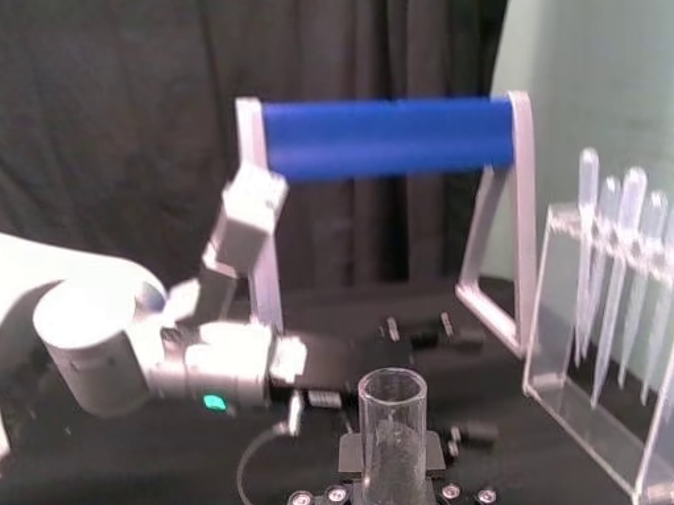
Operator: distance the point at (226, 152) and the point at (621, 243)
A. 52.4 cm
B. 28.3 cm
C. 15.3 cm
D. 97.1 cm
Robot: D
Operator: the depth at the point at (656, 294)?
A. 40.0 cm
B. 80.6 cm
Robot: B
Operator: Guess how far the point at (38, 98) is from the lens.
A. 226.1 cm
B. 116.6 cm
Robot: B
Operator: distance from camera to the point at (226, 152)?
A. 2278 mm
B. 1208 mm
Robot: B
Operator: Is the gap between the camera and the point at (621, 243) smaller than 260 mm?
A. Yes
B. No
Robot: B
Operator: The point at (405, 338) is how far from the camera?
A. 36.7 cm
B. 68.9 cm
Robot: A
